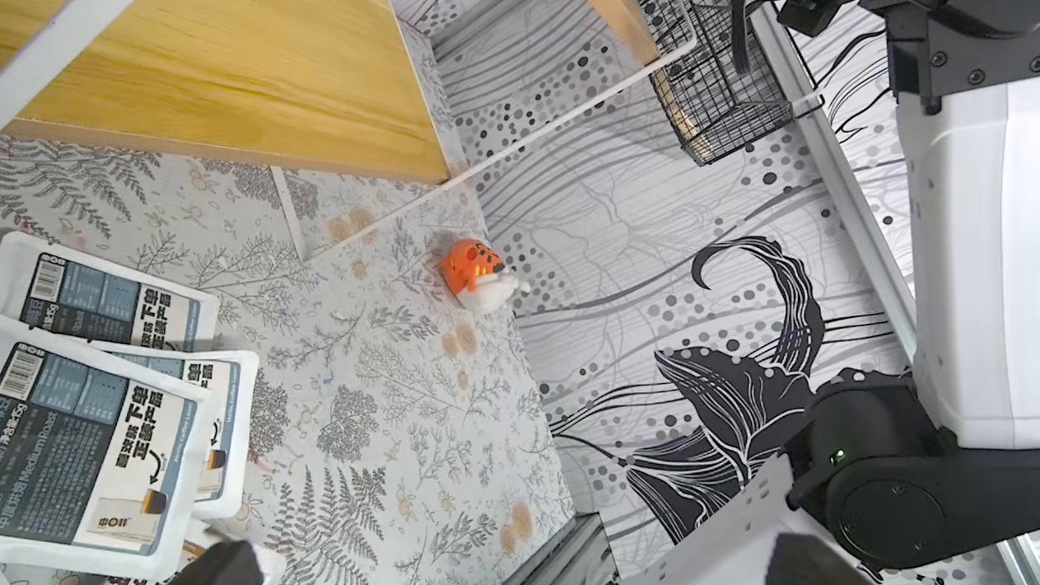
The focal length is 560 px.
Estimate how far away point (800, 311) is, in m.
0.705
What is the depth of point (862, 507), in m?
0.317
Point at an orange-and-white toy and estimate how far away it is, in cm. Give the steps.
Position in the image: (476, 271)
Edge pixels: (447, 252), (506, 302)
Apparent span = √((506 - 447)² + (302 - 252)²) = 77 px
Real span ≈ 8.9 cm
Depth = focal length × real span / apparent span = 560 × 8.9 / 77 = 64.7 cm
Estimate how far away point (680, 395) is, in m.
0.766
